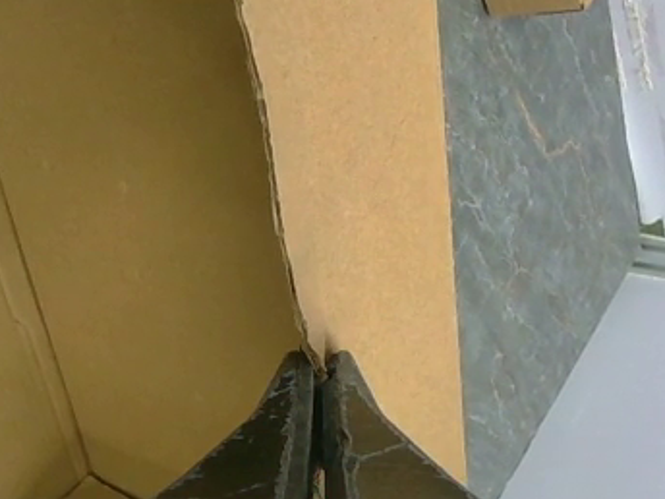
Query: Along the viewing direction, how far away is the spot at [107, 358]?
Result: 0.268 m
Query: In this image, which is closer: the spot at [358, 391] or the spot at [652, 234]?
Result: The spot at [358, 391]
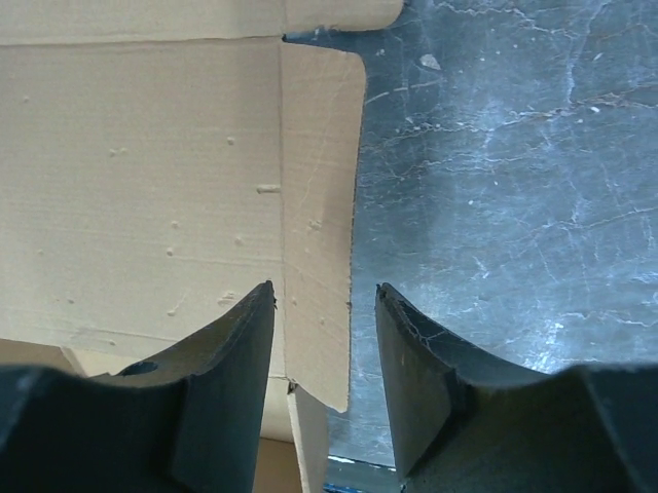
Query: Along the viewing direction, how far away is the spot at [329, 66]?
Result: 0.180 m
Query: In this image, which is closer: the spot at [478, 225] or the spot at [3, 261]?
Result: The spot at [478, 225]
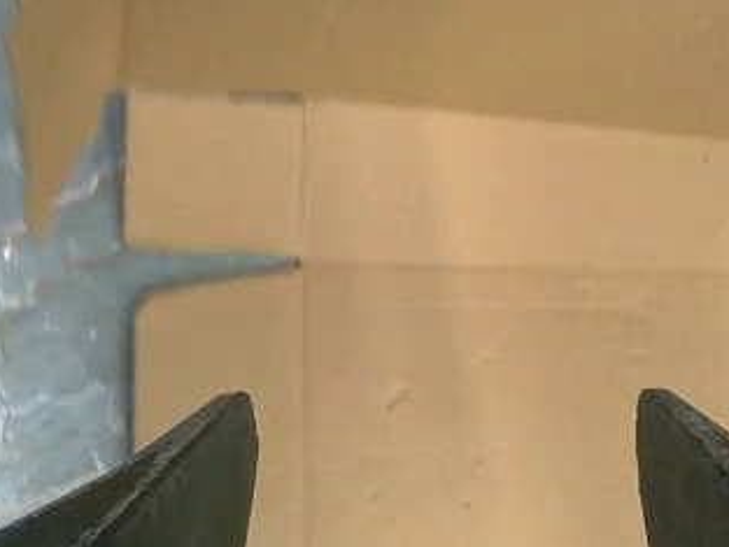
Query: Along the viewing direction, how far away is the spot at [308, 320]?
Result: 0.331 m
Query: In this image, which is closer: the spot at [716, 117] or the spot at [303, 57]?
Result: The spot at [303, 57]
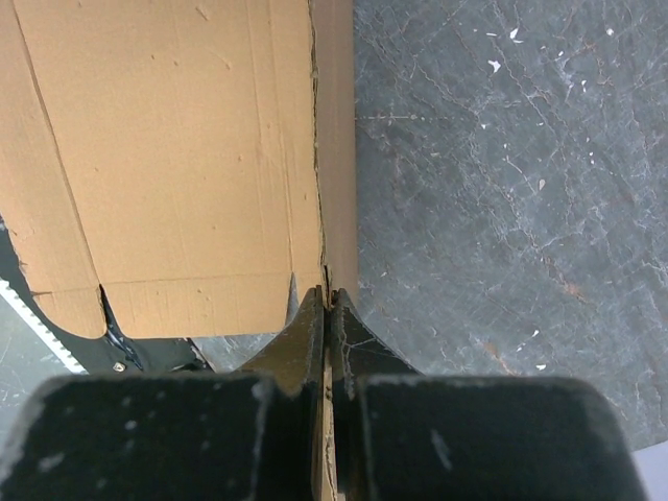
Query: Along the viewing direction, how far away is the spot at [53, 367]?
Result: 0.414 m
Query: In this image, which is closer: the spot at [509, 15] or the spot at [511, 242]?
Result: The spot at [509, 15]
